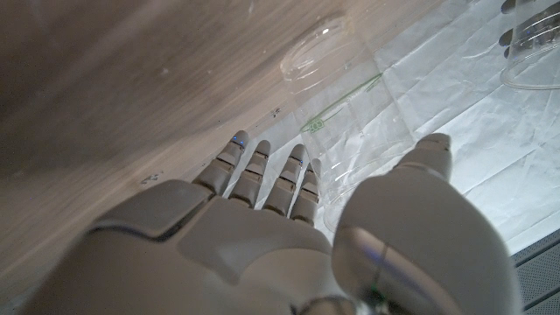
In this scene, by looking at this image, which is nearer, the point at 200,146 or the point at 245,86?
the point at 245,86

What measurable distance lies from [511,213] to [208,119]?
1032 millimetres

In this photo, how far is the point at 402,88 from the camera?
638 mm

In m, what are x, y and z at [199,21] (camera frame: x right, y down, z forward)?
(-0.026, -0.041, 0.061)

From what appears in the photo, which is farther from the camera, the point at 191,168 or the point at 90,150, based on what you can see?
the point at 191,168

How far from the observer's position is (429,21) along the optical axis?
0.61 meters

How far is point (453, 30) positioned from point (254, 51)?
2.704ft

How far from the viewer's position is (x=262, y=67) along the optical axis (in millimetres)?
131

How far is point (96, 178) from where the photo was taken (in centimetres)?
12.0

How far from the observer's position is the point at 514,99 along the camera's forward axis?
632 mm

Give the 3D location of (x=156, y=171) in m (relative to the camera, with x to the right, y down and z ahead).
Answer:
(-0.134, 0.007, 0.204)

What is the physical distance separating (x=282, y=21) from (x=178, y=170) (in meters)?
0.25

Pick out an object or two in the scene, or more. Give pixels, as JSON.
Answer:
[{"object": "empty cup", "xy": [346, 97]}]

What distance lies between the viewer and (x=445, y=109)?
64.2 centimetres

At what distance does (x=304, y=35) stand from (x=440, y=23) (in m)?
0.77

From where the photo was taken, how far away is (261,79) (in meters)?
0.15

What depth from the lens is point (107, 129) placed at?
8.1 centimetres

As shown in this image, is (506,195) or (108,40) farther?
(506,195)
